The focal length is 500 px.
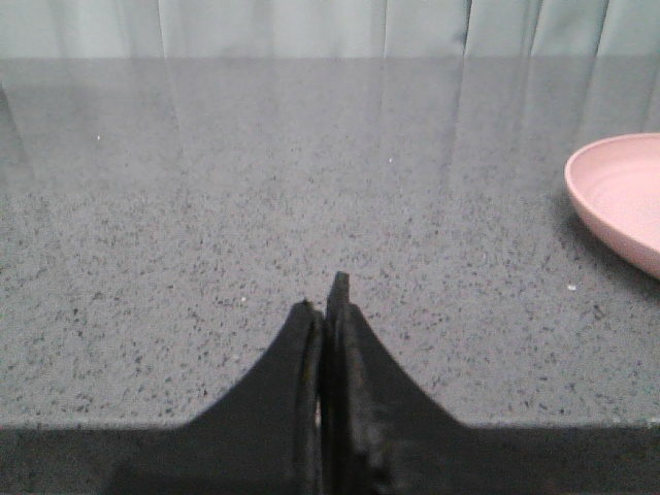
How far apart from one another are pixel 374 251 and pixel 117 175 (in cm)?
20.7

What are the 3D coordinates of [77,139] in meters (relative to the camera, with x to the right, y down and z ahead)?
(-0.217, -0.073, 0.437)

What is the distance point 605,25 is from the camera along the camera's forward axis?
0.72 m

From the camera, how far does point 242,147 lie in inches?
16.42

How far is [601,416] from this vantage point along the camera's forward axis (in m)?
0.18

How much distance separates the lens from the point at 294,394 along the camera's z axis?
72 mm

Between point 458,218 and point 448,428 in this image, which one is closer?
point 448,428

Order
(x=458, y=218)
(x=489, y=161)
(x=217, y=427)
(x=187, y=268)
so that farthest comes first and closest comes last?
(x=489, y=161)
(x=458, y=218)
(x=187, y=268)
(x=217, y=427)

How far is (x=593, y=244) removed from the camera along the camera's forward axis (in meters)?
0.28

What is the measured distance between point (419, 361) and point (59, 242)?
0.21m

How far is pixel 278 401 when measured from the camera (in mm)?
70

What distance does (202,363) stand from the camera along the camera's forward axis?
0.673 ft

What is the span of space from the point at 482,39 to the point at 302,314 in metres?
0.71

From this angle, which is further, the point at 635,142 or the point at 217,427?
the point at 635,142

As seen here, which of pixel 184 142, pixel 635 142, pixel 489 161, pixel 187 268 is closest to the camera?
pixel 187 268

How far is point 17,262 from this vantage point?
0.27 m

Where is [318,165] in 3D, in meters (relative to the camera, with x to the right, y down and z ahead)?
(-0.010, -0.045, 0.384)

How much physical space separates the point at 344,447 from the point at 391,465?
0.02 meters

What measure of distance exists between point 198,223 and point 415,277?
136 millimetres

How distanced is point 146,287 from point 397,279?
4.89 inches

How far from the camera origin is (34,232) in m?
0.30

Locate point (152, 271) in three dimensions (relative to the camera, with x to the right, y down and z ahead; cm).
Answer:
(-9.2, 2.4, 26.2)

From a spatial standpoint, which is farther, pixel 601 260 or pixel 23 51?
pixel 23 51
